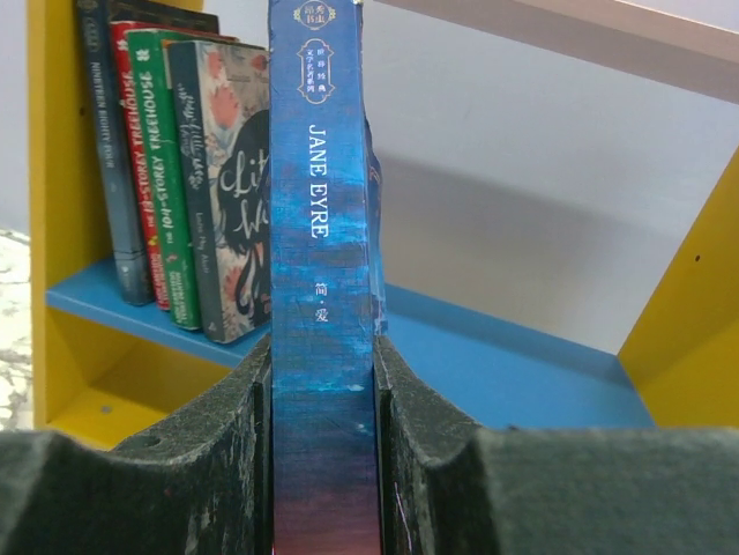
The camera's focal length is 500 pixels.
> How far does the camera sit from the point at <389, 178> (inches)? Tell me briefly.
23.2 inches, roughly.
> Along the viewing direction, how far away is the point at <405, 238> (inches)? Tell me briefly.
24.1 inches or so.
> The point at <225, 335> from the point at <389, 178>, distance (inches)? Tell me briefly.
Best guess: 12.3 inches.
